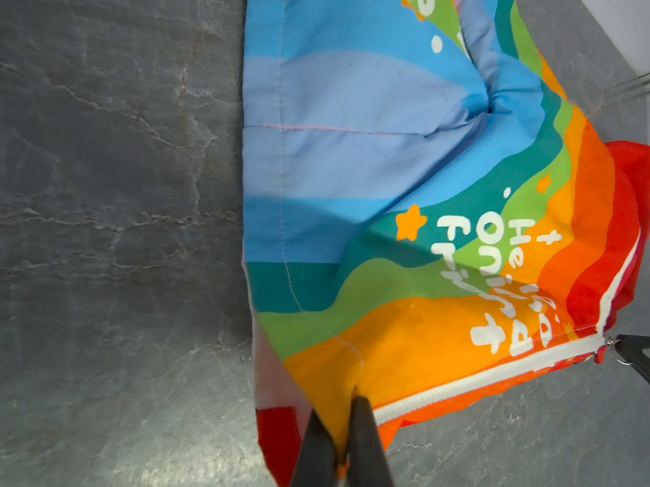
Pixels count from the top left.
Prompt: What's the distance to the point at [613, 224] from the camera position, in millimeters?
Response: Approx. 267 millimeters

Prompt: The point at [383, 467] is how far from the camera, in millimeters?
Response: Approx. 68 millimeters

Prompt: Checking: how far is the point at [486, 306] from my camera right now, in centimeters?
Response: Approx. 17.0 centimeters

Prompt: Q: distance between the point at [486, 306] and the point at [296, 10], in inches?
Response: Approx. 7.5 inches

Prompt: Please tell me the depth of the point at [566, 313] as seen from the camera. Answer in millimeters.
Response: Approx. 238 millimeters

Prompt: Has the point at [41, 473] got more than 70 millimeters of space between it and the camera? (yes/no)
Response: Yes

